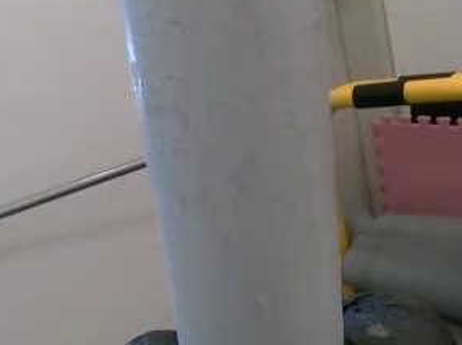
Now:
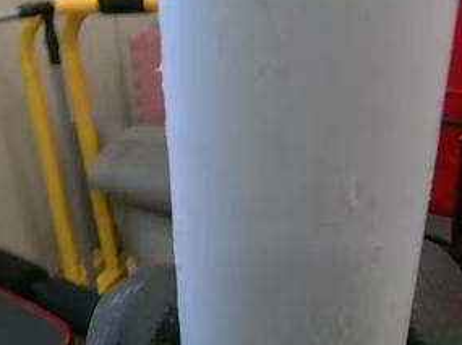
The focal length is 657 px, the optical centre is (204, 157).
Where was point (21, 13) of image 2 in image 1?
hidden
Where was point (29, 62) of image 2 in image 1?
hidden
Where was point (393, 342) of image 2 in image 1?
on the gripper
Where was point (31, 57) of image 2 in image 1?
hidden
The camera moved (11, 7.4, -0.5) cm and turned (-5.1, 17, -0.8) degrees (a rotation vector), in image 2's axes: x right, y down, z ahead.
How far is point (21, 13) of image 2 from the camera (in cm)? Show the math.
In image 1: hidden, so can't triangulate
Estimated depth ≈ 107.6 cm
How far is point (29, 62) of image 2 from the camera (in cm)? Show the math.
In image 1: hidden, so can't triangulate
Estimated depth ≈ 130.0 cm
